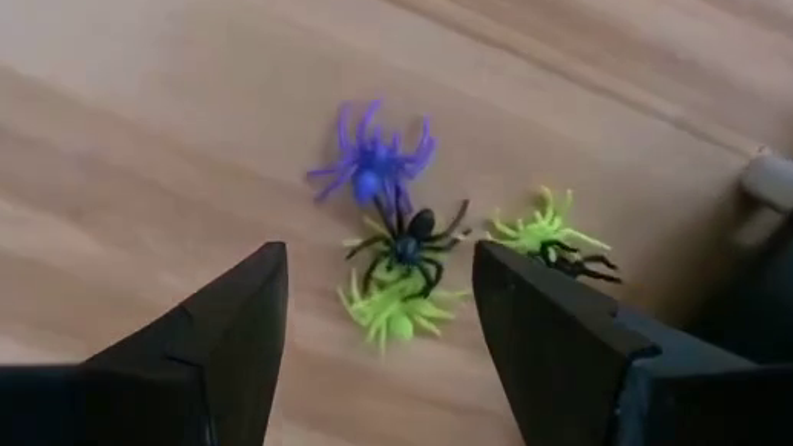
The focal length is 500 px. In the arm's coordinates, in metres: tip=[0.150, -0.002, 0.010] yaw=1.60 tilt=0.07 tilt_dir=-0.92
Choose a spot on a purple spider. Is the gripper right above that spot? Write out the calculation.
Purple spider: pixel (381, 169)
Spot straight below the gripper: (386, 207)
Error right in the picture ≈ -0.002 m
Error up in the picture ≈ 0.011 m
Picture right, in the arm's axes = (cos(yaw), sin(yaw)) = (cos(1.60), sin(1.60)) = (-0.029, 1.000)
Picture up, in the arm's axes = (-sin(yaw), cos(yaw)) = (-1.000, -0.029)
Move = error right · picture right + error up · picture up = -0.002 · (-0.029, 1.000) + 0.011 · (-1.000, -0.029) = (-0.011, -0.002) m
Target = tip + move = (0.150, -0.002) + (-0.011, -0.002) = (0.139, -0.004) m
Length of the move = √((-0.011)² + (-0.002)²) = 0.011 m
Lined up (within 0.02 m)? 0.011 < 0.02, so yes
